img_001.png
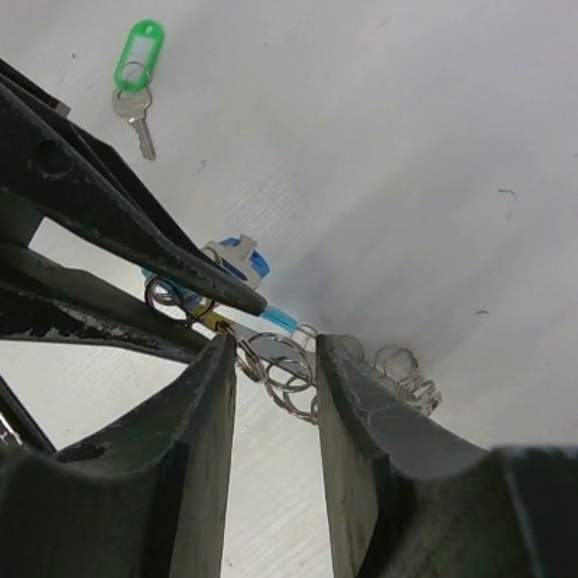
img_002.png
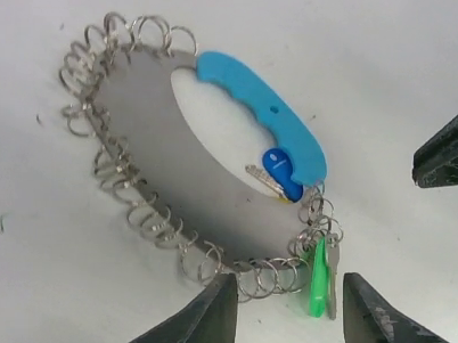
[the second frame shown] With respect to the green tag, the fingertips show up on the left side of the frame.
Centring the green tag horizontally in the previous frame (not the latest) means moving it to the right.
